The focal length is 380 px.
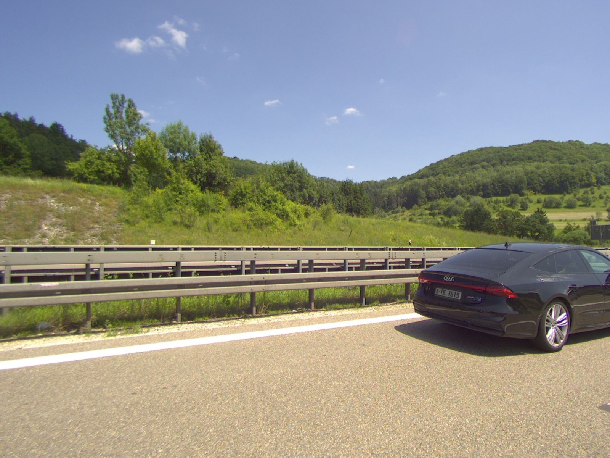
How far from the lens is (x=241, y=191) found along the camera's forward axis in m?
36.6

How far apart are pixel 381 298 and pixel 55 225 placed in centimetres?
2591

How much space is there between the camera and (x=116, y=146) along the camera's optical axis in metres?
50.2

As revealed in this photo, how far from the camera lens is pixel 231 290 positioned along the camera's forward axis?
6676 millimetres

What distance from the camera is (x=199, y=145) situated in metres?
51.9

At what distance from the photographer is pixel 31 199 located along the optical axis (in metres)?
28.6

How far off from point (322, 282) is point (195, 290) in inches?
98.0

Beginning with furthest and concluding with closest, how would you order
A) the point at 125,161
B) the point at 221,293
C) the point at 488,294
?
1. the point at 125,161
2. the point at 221,293
3. the point at 488,294

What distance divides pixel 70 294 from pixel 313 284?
4.02 m

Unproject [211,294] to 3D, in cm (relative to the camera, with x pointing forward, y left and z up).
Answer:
(731, 180, -121)

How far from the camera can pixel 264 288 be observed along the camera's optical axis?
6952 millimetres

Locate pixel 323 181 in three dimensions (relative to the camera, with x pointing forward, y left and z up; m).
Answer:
(73.50, -3.62, 8.85)

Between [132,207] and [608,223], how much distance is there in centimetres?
5928

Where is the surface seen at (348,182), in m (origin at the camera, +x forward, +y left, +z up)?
(75.94, -8.90, 9.01)

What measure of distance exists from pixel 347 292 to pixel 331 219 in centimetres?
2992

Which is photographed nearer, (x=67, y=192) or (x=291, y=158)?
(x=67, y=192)

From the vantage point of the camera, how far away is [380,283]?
375 inches

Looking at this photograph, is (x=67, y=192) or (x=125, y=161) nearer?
(x=67, y=192)

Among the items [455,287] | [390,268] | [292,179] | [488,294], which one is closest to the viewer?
[488,294]

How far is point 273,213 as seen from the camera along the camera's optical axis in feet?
113

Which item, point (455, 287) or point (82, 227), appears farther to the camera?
point (82, 227)

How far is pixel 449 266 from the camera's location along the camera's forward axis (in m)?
5.03

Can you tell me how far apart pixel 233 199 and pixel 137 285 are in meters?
30.8
